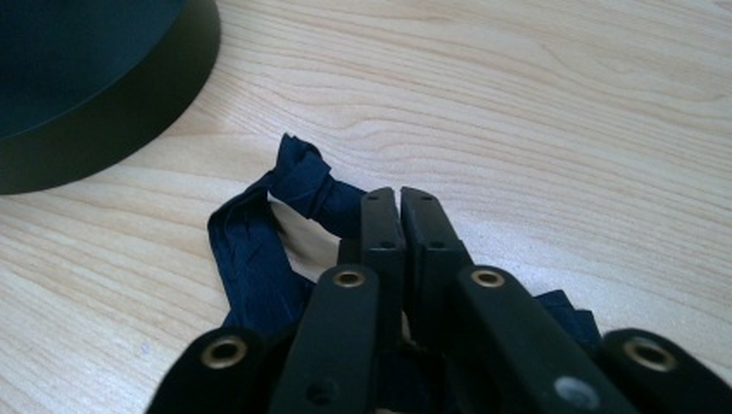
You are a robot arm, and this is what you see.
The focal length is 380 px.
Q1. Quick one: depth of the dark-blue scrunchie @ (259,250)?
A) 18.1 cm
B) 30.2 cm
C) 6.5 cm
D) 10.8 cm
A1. D)

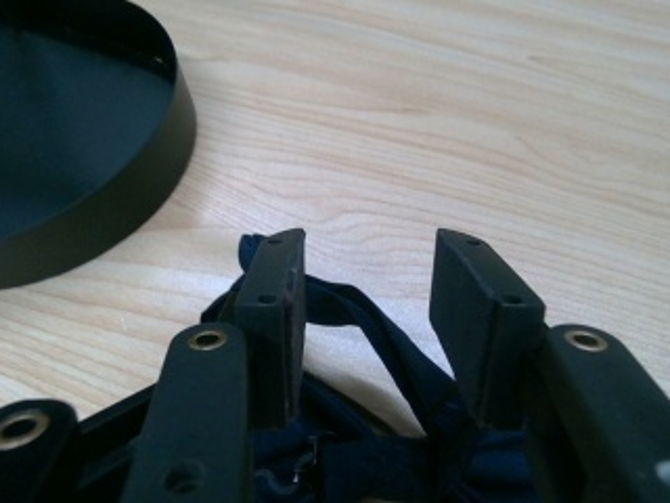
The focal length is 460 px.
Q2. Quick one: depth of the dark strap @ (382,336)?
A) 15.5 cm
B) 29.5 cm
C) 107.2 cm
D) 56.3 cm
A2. A)

